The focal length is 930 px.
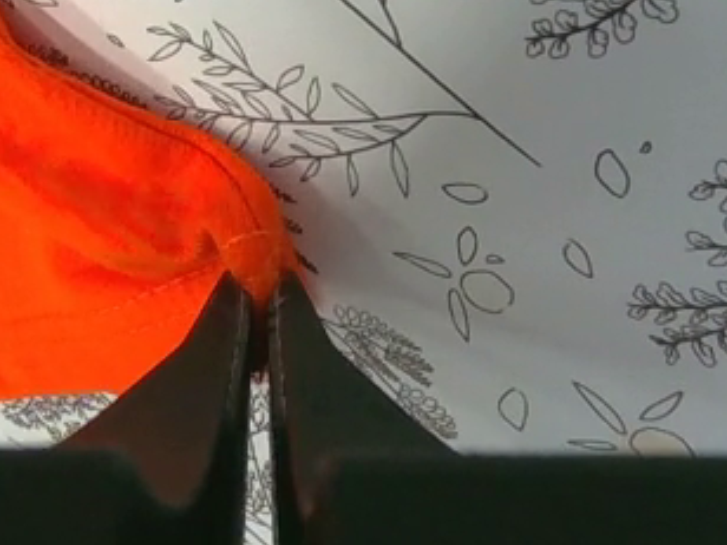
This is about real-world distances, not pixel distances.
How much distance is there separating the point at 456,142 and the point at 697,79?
0.032 metres

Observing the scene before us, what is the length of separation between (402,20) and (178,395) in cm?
5.8

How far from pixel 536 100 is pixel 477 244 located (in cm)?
2.6

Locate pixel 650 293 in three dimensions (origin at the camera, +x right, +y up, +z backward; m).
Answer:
(0.039, -0.003, -0.133)

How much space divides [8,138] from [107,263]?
0.028 metres

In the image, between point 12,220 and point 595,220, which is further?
point 12,220

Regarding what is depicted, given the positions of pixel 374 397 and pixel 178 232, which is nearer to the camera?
pixel 374 397

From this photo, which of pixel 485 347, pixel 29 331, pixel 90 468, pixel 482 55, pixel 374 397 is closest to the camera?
pixel 90 468

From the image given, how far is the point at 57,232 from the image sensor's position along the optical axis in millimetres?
163

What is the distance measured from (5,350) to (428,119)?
0.121 metres

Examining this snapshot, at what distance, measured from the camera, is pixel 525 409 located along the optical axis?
15.7cm

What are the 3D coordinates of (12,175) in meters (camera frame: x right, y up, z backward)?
(-0.062, 0.017, -0.158)

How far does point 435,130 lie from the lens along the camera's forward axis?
129 mm

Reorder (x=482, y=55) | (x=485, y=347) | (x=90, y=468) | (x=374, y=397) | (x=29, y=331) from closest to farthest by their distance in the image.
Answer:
(x=90, y=468) → (x=374, y=397) → (x=482, y=55) → (x=485, y=347) → (x=29, y=331)

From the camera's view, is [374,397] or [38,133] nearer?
[374,397]

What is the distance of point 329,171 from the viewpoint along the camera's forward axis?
0.462ft

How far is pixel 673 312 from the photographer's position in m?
0.133

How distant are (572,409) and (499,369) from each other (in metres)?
0.013

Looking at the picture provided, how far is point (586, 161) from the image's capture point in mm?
123

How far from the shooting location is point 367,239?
14.6cm

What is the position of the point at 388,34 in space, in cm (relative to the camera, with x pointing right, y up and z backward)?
(0.3, 3.2, -12.2)

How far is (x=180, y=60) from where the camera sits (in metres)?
0.138

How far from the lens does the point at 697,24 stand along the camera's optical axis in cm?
10.7
